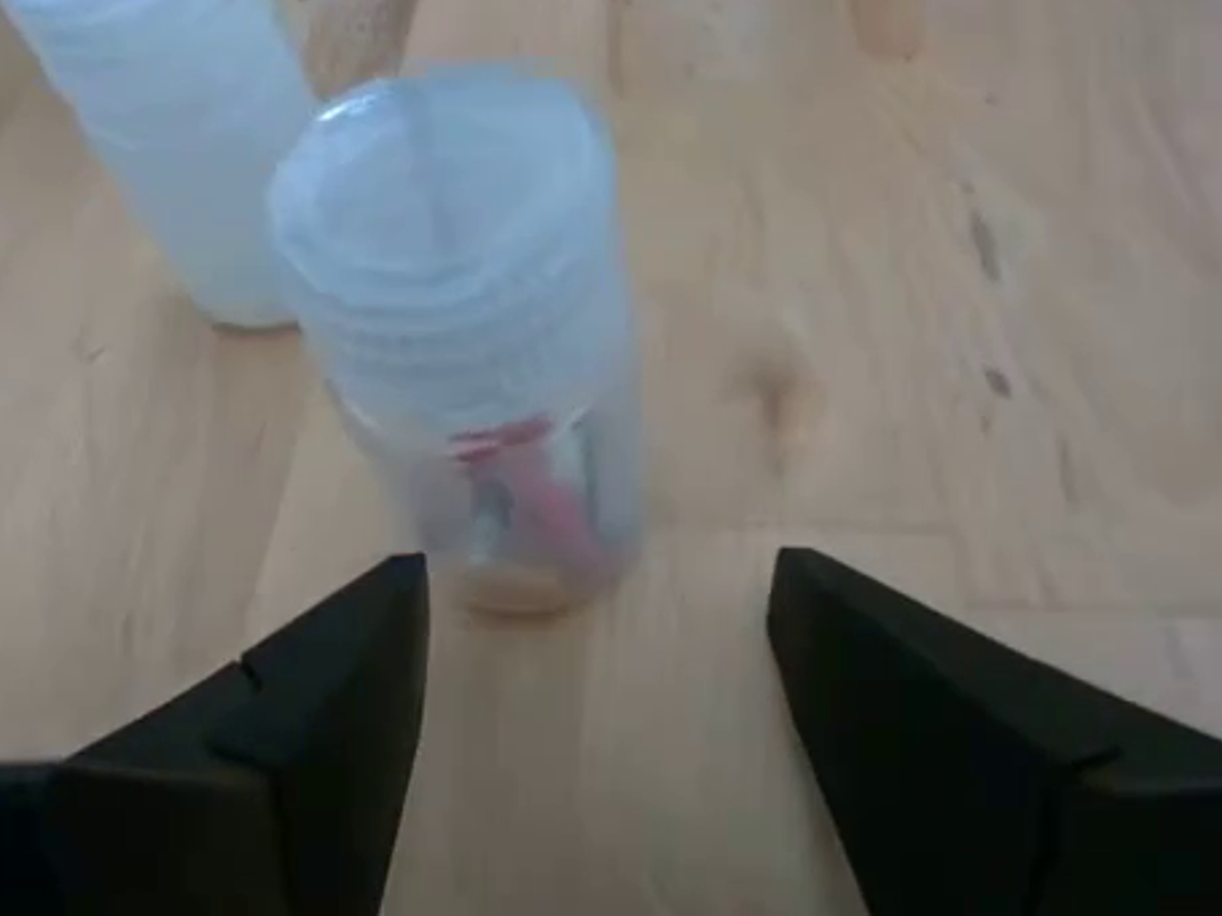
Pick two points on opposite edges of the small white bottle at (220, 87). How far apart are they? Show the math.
Actual span ≈ 3.2 cm
Edge pixels: (103, 161), (288, 45)
Apparent span = √((288 − 103)² + (161 − 45)²) = 218 px
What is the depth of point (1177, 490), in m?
0.114
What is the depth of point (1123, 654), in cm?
10.4
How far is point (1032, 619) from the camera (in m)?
0.108
